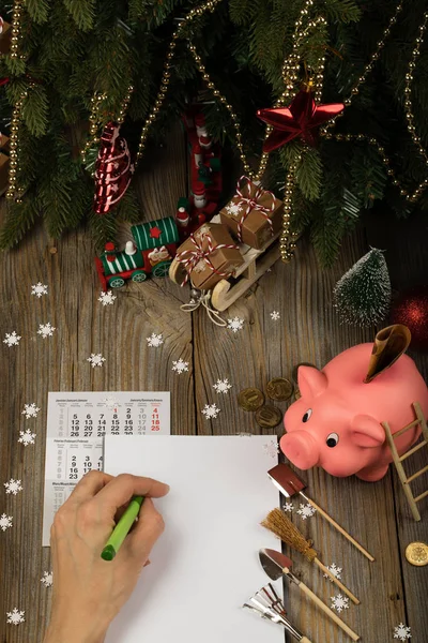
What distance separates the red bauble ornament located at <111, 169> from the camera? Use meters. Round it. 1.33
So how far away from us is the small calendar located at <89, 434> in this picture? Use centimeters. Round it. 133
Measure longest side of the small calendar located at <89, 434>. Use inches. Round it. 7
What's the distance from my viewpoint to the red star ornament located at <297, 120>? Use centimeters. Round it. 117
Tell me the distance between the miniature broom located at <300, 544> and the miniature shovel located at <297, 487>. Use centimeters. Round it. 6
